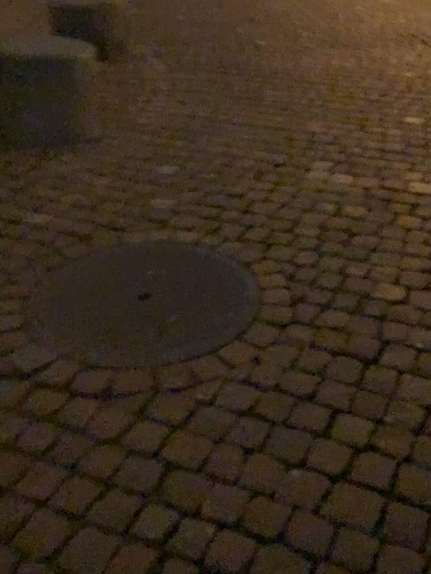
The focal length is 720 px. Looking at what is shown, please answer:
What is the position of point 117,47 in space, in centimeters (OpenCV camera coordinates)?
(-67, -165, 492)

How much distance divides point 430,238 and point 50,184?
1.58 m

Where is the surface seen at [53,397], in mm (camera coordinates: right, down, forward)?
(-419, 283, 1887)

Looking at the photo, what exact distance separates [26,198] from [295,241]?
113cm

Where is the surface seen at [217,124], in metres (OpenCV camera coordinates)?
(0.01, -0.85, 3.73)

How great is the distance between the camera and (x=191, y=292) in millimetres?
2306

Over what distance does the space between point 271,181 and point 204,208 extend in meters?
0.39

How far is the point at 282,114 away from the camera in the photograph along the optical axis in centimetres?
386

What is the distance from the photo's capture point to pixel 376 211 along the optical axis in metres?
2.81

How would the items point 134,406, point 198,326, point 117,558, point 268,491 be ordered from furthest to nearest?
point 198,326
point 134,406
point 268,491
point 117,558

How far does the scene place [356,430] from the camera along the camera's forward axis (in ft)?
5.71

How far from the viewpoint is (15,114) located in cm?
352

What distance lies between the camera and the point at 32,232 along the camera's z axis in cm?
269

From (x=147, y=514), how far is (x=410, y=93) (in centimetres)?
332

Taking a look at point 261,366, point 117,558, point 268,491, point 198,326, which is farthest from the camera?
point 198,326

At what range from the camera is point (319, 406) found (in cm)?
182

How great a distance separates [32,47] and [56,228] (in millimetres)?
1255

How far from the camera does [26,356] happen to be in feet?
6.68

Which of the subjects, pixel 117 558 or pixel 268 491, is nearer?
pixel 117 558

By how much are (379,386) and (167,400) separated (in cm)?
55

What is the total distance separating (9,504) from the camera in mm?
1583

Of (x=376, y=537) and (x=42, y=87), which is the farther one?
(x=42, y=87)
